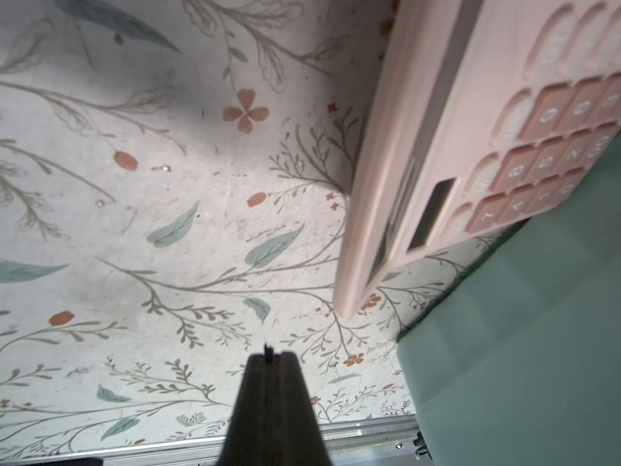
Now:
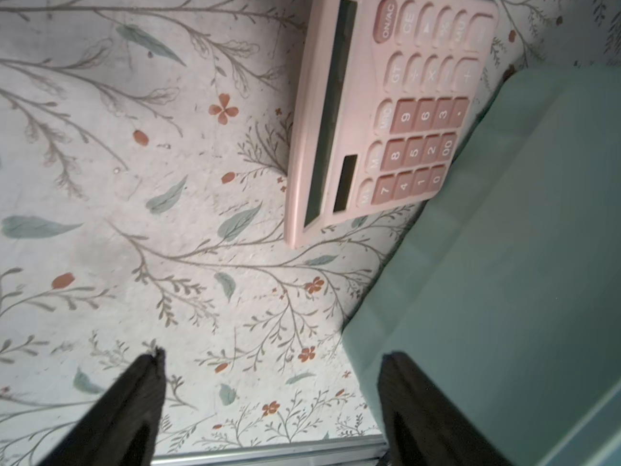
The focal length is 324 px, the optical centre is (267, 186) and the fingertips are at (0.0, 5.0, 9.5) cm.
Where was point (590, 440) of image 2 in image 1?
out of view
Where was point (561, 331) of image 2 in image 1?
out of view
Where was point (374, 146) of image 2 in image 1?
[485, 162]
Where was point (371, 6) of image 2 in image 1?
out of view
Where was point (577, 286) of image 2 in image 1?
out of view
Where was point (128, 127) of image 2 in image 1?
[104, 149]
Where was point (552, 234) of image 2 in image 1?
out of view
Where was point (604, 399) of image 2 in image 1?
out of view
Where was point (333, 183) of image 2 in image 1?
[413, 218]
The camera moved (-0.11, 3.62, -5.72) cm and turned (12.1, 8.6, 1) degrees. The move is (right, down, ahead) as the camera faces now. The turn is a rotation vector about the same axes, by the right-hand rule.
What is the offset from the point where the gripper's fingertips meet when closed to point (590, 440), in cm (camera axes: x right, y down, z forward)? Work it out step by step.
In image 1: out of view, so can't triangulate
Estimated depth ≈ 13.4 cm
Right of the camera ≈ 13.4 cm
Down from the camera ≈ 9.9 cm
From the fingertips = (right, down, depth) − fingertips = (13.4, 9.9, 13.4) − (0.0, 5.0, 9.5) = (13.4, 4.9, 3.9) cm
If I closed now, would that point be between the fingertips? no
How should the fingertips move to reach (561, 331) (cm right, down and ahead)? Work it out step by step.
In image 1: out of view, so can't triangulate
Estimated depth ≈ 15.5 cm
Right of the camera ≈ 14.1 cm
Down from the camera ≈ 6.5 cm
From the fingertips = (right, down, depth) − fingertips = (14.1, 6.5, 15.5) − (0.0, 5.0, 9.5) = (14.1, 1.5, 6.0) cm
If I closed now, would that point be between the fingertips? no
